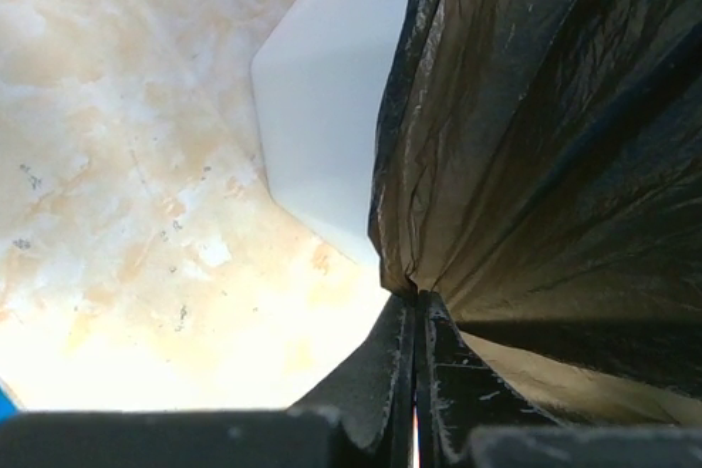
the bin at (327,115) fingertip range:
114 mm
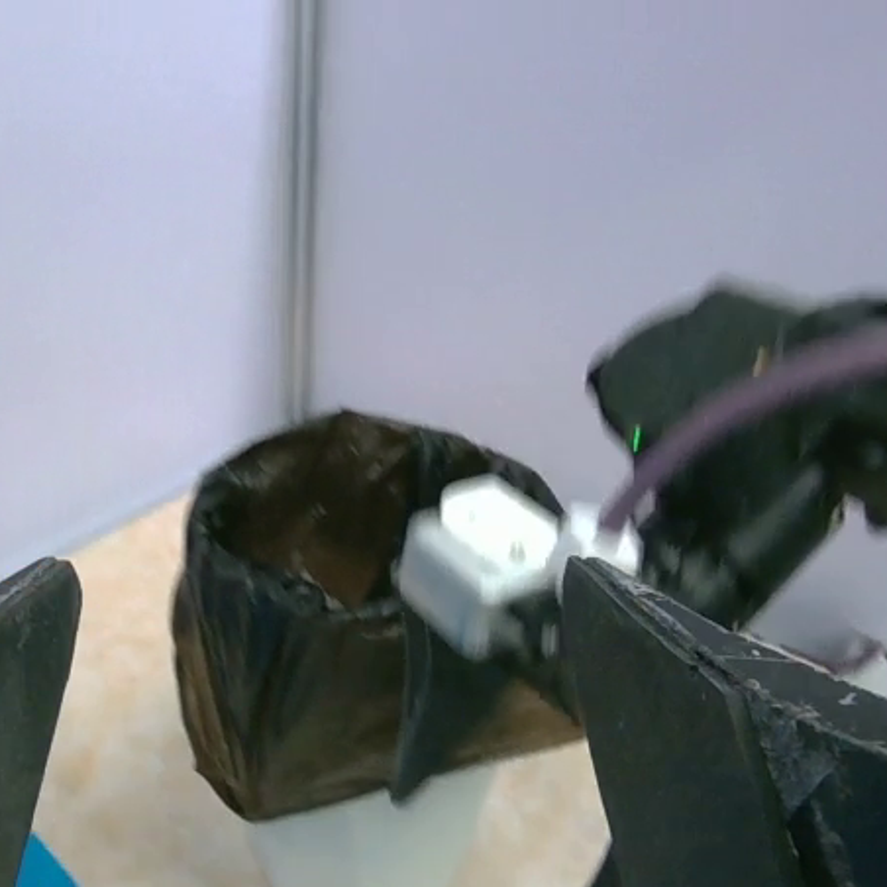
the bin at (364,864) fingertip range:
434 mm
